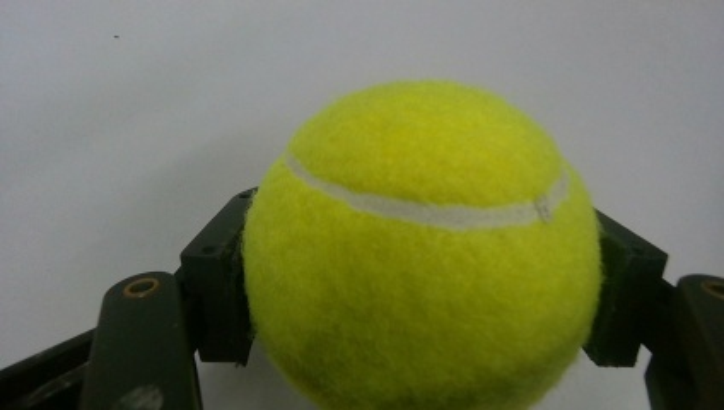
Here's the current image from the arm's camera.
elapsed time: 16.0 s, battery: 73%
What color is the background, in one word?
White

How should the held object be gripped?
Hold it firmly on opposite sides, near its middle, so it doesn't slip or roll away.

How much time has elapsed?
16.0 seconds

Which is closer to where the photo was taken from, pixel <200, 134> or pixel <501, 50>?
That's pixel <200, 134>.

how far apart the ball at <419, 248> and pixel <200, 134>
I get 11.5cm.

How much distance separates the camera from pixel <296, 46>?
Estimated at 15.3cm.

Is the camera closer to the ball at <419, 248> than to pixel <665, 89>? Reply YES or NO.
YES

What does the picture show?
A black two-fingered gripper is holding a yellow-green tennis ball in front of a plain, pale background.

